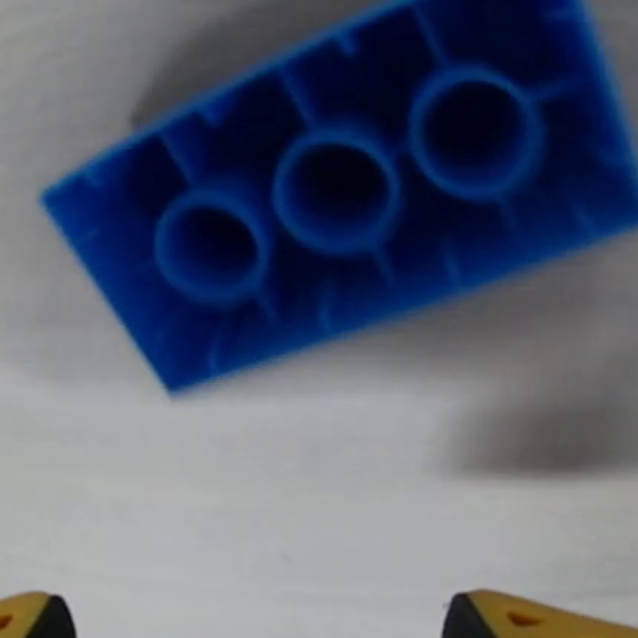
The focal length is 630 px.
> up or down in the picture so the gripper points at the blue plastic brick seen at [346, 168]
up
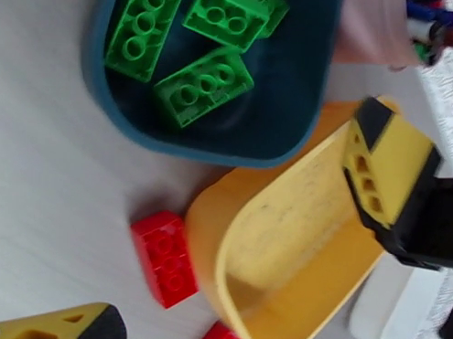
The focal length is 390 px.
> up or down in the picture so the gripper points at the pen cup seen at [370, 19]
up
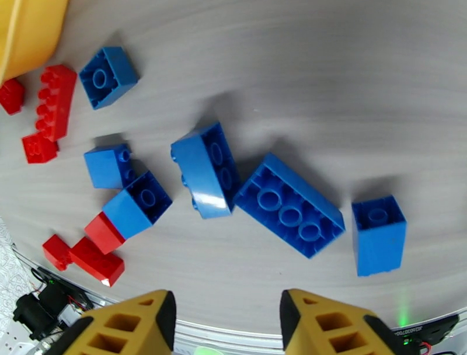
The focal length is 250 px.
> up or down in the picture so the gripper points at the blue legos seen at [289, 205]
up
